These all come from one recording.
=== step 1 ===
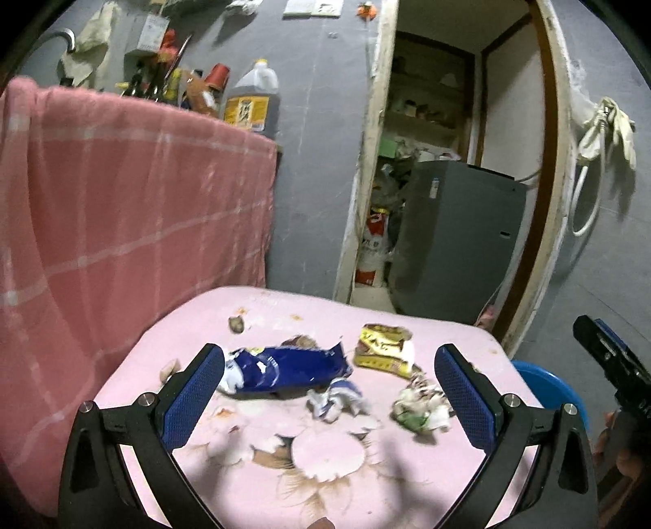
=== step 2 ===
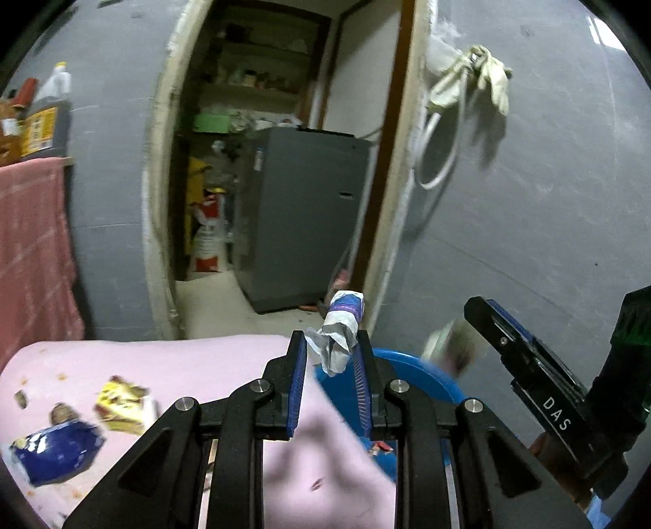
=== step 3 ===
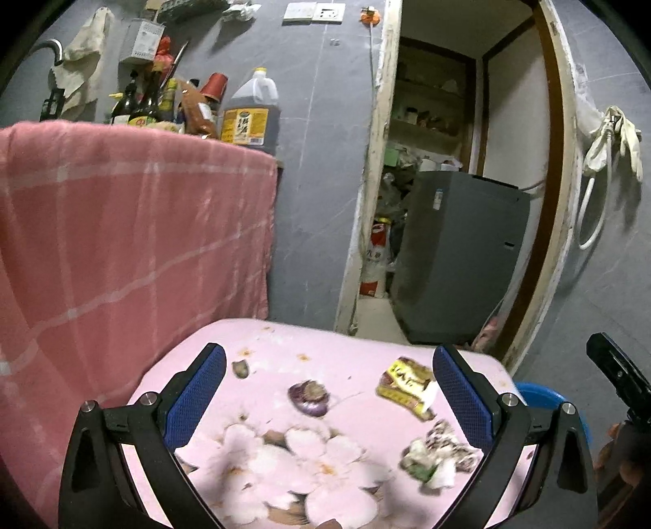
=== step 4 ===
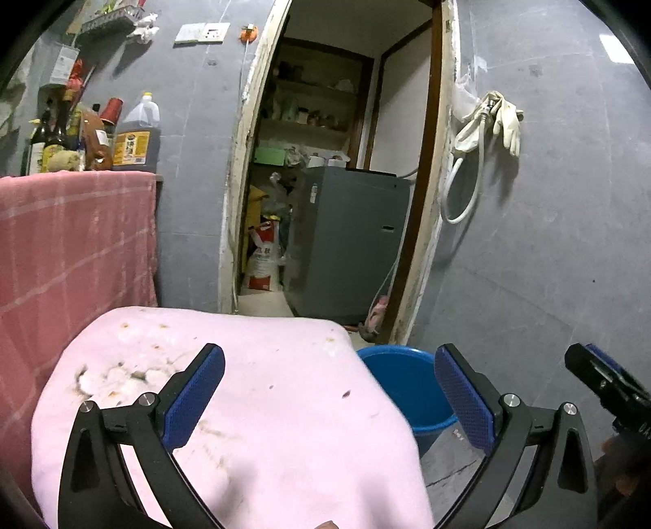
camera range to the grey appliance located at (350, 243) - 123cm
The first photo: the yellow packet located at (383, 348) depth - 26cm
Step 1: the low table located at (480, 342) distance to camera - 30cm
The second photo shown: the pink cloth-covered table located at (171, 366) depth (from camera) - 23cm
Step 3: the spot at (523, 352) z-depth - 72cm
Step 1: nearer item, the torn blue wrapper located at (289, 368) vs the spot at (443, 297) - the torn blue wrapper located at (289, 368)
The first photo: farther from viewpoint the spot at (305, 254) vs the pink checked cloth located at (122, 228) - the spot at (305, 254)
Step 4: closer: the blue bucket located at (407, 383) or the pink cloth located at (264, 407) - the pink cloth
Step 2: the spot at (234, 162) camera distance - 134cm
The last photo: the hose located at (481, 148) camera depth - 66cm
